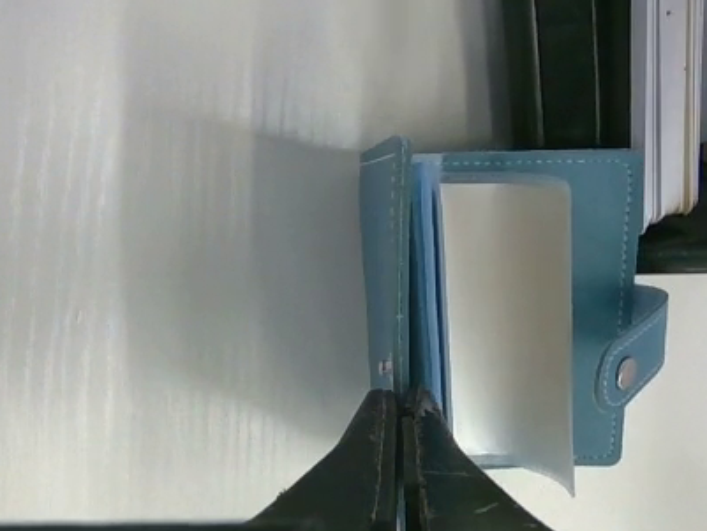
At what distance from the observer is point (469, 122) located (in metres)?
0.232

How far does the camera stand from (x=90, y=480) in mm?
191

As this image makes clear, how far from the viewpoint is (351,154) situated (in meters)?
0.211

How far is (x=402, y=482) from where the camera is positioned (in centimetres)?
9.1

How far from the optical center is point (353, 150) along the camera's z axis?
0.211 meters

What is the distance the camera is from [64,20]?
0.547ft

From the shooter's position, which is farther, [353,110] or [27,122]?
[353,110]

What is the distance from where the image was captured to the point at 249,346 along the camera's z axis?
0.207 m

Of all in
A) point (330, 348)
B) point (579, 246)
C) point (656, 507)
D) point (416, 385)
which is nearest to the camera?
point (416, 385)

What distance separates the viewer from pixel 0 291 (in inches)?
6.73

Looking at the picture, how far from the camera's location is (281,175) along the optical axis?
202 millimetres

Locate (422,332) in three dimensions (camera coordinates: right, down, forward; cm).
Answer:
(1.4, 1.4, 13.7)

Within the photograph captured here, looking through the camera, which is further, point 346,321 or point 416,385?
point 346,321

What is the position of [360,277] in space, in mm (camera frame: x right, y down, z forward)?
(3, 4, 222)

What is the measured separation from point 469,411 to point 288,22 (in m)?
0.116

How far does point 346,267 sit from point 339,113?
0.046 metres

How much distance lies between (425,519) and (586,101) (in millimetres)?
160

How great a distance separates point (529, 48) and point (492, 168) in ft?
0.236

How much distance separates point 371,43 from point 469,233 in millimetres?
87

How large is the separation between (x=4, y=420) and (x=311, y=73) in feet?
0.403

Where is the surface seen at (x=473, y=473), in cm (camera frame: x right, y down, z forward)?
(1.7, 2.9, 9.3)

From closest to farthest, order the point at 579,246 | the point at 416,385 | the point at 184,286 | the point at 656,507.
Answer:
1. the point at 416,385
2. the point at 579,246
3. the point at 184,286
4. the point at 656,507
